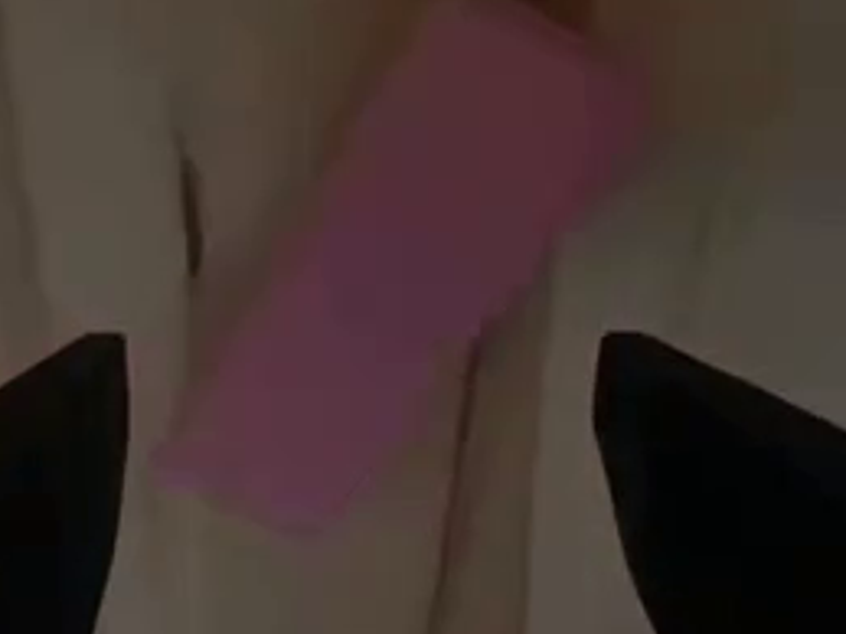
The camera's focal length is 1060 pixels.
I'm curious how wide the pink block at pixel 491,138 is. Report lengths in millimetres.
Approximately 24 millimetres.
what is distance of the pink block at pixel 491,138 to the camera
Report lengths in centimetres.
Approximately 11.2 centimetres.
